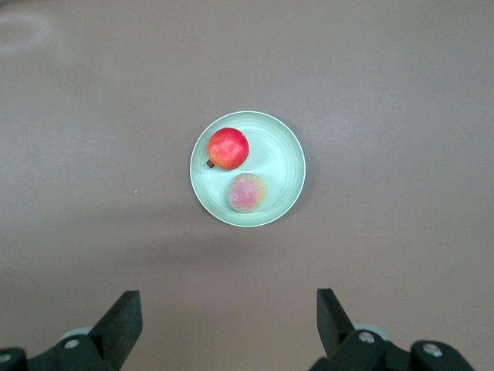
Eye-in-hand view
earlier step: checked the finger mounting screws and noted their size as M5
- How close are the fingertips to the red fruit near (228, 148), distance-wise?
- Around 39.6 centimeters.
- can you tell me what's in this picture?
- a light green plate with a red pomegranate-like fruit and a pinkish-yellow fruit sits on a plain greyish-brown surface, with two black gripper fingers at the bottom edge.
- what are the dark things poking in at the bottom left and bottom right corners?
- they're the black fingers of a gripper.
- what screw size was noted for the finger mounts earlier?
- the finger mounting screws were noted as M5.
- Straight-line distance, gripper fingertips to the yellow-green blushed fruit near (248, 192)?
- Around 38.7 centimeters.
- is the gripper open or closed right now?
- it's open, with its two fingers spread well apart.
